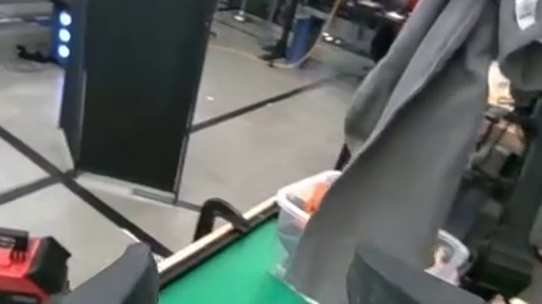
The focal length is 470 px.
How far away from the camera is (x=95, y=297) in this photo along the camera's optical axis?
0.072m

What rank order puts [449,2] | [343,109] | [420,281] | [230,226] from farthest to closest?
[343,109], [230,226], [449,2], [420,281]

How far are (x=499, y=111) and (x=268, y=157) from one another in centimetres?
144.8

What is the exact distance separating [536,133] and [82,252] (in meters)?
1.623

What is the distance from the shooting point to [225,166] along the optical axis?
2.768m

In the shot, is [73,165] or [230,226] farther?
[73,165]

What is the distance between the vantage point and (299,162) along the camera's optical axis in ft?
10.105

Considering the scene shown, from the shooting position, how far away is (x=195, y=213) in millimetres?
2284

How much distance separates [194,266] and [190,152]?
2.111 meters

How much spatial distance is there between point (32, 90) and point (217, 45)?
2313 millimetres

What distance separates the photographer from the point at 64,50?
3.276 m

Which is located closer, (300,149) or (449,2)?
(449,2)

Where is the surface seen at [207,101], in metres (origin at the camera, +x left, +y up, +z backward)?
(0.491, 0.382, -3.572)

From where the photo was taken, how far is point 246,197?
253.9 cm

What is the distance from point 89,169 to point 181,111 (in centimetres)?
57.7

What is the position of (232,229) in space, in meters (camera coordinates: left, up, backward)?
(0.071, -0.139, -0.837)

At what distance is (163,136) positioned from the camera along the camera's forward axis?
2147 millimetres

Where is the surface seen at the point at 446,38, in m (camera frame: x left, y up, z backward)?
(-0.179, 0.117, -0.528)

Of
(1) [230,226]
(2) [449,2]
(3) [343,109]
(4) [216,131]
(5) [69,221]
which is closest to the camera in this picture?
(2) [449,2]

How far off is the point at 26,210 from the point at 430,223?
73.29 inches

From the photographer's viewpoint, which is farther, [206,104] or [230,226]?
[206,104]

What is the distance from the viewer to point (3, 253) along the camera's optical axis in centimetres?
122.1

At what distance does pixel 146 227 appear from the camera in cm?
207.4
